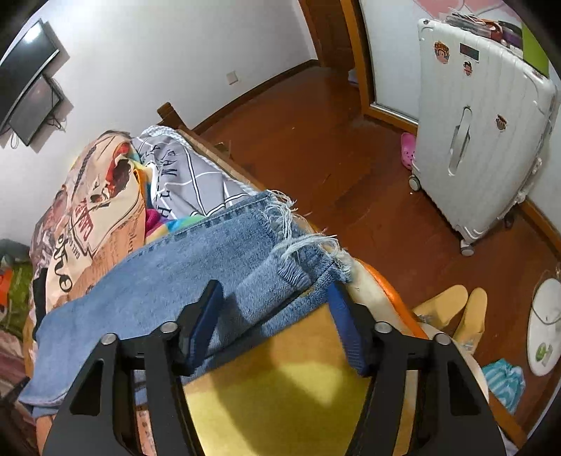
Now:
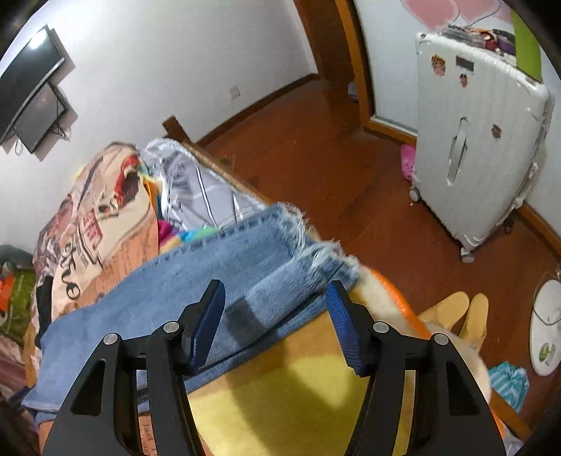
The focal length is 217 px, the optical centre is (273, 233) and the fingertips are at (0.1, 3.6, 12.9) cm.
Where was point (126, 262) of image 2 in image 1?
[113, 253]
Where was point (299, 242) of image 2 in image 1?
[285, 233]
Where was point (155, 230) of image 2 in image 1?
[143, 219]
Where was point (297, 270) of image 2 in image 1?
[281, 265]
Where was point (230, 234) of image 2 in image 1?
[216, 223]
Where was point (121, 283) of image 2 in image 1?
[108, 274]
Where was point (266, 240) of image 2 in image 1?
[249, 231]
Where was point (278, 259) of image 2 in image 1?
[263, 252]
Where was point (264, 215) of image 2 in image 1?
[251, 203]
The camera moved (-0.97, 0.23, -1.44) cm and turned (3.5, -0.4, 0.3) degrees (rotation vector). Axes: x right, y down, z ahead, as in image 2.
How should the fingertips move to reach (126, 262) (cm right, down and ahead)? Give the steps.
In image 1: (113, 253)
Lens distortion: too large to triangulate
Depth by eye ≈ 26.0 cm
Right of the camera ≈ -21.4 cm
Down from the camera ≈ 4.2 cm
Offset = (right, down, depth) - fingertips = (-21.4, 4.2, 26.0) - (0.1, 3.6, 12.9) = (-21.5, 0.6, 13.1) cm
Is that point where the fingertips would close? no
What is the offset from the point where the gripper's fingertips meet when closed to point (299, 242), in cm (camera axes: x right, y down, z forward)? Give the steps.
In image 1: (285, 233)
Lens distortion: small
Without the rotation = (285, 233) rotated by (-3.5, 0.4, -0.3) degrees = (287, 246)
Parallax in x = 287 - 299 = -12 px
Pixels from centre = 287 - 273 = 14 px
Depth = (focal length * move right - pixels from centre * move ahead) / parallax = (217 * (-0.97) - 14 * (-1.44)) / (-12) = (-210.49 - (-20.16)) / (-12) = -190.33 / (-12) = 15.9 cm
Right of the camera = (x - centre x) * depth / focal length = (299 - 273) * 15.9 / 217 = 1.9 cm
Down from the camera = (y - centre y) * depth / focal length = (242 - 233) * 15.9 / 217 = 0.7 cm
Offset = (right, down, depth) - fingertips = (1.9, 0.7, 15.9) - (0.1, 3.6, 12.9) = (1.8, -2.9, 3.0) cm
Is that point where the fingertips would close? no
